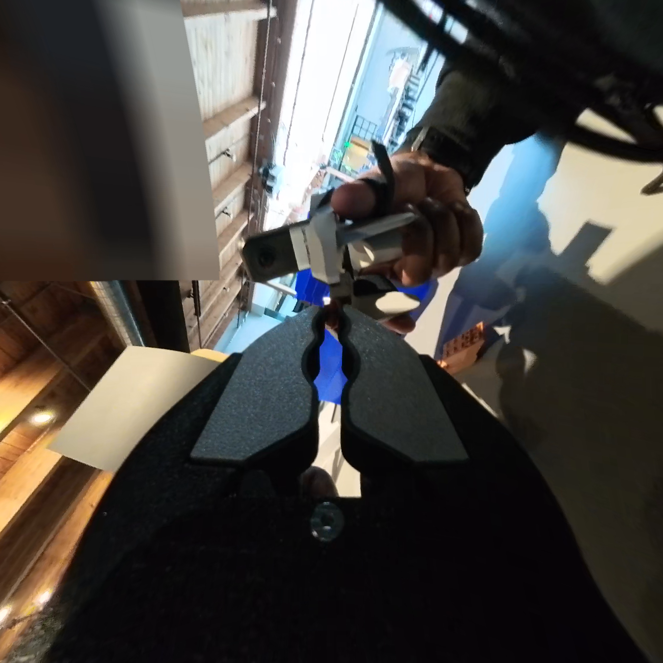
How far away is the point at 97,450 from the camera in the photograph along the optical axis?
603mm

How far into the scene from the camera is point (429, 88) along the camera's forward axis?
354.1cm

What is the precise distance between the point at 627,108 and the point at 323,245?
0.361ft

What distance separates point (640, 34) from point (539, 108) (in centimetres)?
10.1

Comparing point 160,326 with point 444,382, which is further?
point 160,326

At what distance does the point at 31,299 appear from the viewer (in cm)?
271.3

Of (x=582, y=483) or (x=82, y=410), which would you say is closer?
(x=582, y=483)

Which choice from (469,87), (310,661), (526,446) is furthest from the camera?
(469,87)

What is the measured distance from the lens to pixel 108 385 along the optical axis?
0.71 meters

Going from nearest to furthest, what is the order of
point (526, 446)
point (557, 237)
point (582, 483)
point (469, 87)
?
point (582, 483)
point (526, 446)
point (557, 237)
point (469, 87)

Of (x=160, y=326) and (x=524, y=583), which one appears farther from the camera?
(x=160, y=326)

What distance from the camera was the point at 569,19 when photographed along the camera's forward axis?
0.07 m

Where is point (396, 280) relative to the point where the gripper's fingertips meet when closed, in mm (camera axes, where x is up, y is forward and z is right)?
(29, 75, 52)

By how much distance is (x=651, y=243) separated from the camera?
0.419ft

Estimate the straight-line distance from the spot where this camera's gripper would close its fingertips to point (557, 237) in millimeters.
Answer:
164

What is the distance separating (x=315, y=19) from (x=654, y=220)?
638.8 cm

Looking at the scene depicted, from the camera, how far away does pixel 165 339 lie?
4209 millimetres

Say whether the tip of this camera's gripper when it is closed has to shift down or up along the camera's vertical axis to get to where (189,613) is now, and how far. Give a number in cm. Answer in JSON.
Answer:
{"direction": "down", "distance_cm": 5.1}

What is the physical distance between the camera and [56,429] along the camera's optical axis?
362.0 cm

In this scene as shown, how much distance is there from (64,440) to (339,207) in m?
0.84

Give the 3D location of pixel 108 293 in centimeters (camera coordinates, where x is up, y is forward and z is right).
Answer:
(36.0, 262.4, -210.3)

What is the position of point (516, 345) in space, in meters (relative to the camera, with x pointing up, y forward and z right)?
(-0.009, 0.182, 0.121)

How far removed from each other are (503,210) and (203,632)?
322 mm

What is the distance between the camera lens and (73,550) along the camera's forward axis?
14.766ft

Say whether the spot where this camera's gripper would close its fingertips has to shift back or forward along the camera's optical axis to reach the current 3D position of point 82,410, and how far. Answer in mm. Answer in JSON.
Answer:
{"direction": "forward", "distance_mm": 536}

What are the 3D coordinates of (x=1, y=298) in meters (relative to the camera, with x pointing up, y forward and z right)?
(0.237, 1.999, -2.369)

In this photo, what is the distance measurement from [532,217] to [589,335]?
12.3 cm
